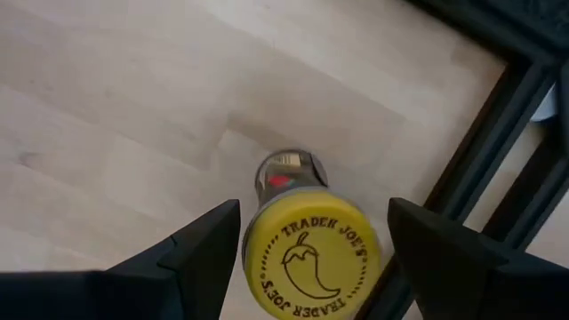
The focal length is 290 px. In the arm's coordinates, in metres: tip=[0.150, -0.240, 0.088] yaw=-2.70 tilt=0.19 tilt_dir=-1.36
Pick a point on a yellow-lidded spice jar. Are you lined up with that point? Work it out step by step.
Yellow-lidded spice jar: at (309, 252)
Spot straight below the gripper: (312, 210)
Offset right in the image ~ -0.003 m
Offset up in the image ~ -0.011 m
Image right, in the arm's axes = (cos(yaw), sin(yaw)) = (cos(-2.70), sin(-2.70)) = (-0.904, -0.427)
Image up, in the arm's axes = (-sin(yaw), cos(yaw)) = (0.427, -0.904)
Move = offset right * image right + offset up * image up = -0.003 * (-0.904, -0.427) + (-0.011) * (0.427, -0.904) = (-0.002, 0.011) m
Goal = tip + move = (0.150, -0.240) + (-0.002, 0.011) = (0.148, -0.229) m
Length of the move = sqrt((-0.002)**2 + 0.011**2) = 0.011 m
Lined up (within 0.02 m)? 0.011 < 0.02, so yes
